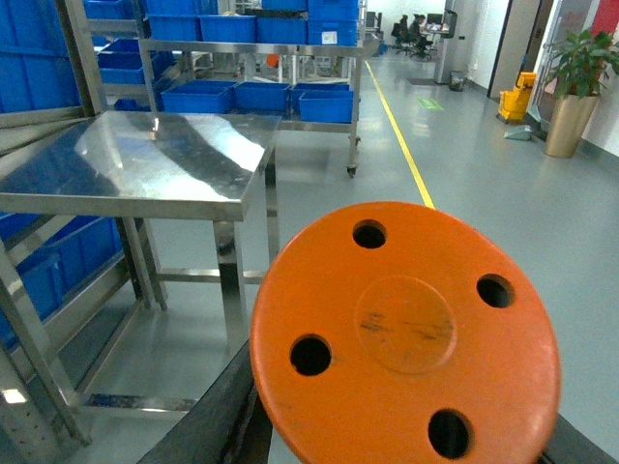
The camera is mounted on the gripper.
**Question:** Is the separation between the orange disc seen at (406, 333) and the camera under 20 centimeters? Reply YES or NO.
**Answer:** YES

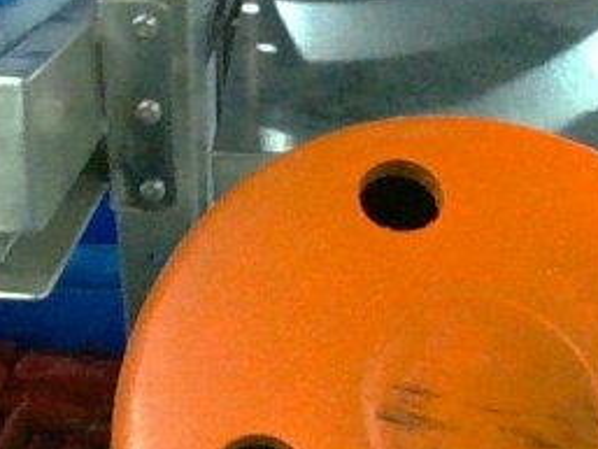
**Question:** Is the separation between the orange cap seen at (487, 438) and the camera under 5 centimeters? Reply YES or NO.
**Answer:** NO

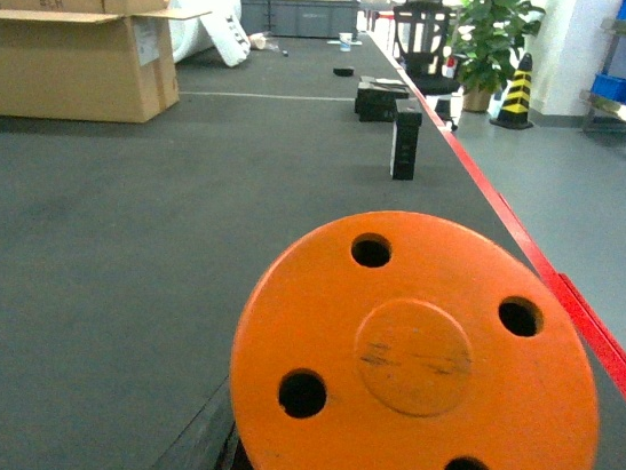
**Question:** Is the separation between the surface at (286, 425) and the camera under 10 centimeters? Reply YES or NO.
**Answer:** YES

